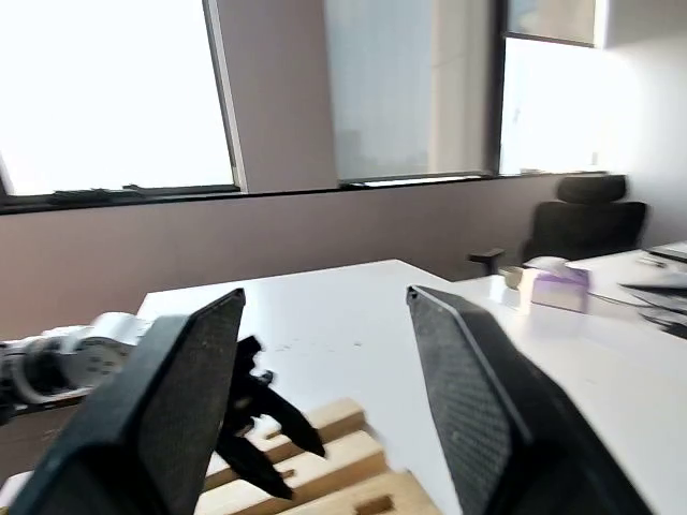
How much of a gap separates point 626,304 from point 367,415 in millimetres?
619

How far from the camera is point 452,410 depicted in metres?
0.074

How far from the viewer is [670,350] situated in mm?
503

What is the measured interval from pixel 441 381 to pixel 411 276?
0.837 meters

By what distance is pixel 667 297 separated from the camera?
678 mm

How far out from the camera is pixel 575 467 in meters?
0.047

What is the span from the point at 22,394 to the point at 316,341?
39.1 cm

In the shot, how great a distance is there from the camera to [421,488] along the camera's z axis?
0.904ft

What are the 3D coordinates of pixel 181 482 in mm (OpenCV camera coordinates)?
(-32, 42, 67)

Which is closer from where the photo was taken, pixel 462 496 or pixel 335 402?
pixel 462 496

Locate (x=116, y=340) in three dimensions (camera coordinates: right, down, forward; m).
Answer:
(-0.193, 0.055, 0.283)

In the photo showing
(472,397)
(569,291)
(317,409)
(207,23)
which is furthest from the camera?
(207,23)

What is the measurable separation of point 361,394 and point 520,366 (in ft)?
1.364

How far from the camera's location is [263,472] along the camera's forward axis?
23.4cm

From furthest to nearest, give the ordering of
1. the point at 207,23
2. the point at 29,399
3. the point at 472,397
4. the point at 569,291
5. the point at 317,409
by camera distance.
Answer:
the point at 207,23 → the point at 569,291 → the point at 317,409 → the point at 29,399 → the point at 472,397

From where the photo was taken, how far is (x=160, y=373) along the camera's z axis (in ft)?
0.203

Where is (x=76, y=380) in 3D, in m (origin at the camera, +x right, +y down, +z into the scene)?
(-0.230, 0.090, 0.285)

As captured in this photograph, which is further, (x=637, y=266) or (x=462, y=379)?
(x=637, y=266)

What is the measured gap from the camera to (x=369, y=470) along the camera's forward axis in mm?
320

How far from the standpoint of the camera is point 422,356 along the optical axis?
0.307 feet

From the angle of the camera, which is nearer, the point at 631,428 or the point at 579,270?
the point at 631,428

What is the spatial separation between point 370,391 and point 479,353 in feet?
1.367

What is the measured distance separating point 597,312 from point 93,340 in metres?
0.801
